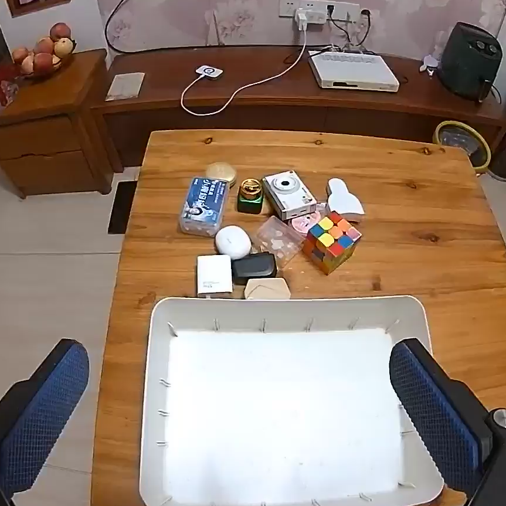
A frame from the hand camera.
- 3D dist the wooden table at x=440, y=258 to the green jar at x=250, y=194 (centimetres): 31.3
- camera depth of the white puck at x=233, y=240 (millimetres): 489
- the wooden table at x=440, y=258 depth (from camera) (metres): 0.497
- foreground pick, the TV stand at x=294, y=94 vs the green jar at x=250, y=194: green jar
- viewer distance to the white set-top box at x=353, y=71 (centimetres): 119.0
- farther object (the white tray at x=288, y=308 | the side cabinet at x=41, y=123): side cabinet
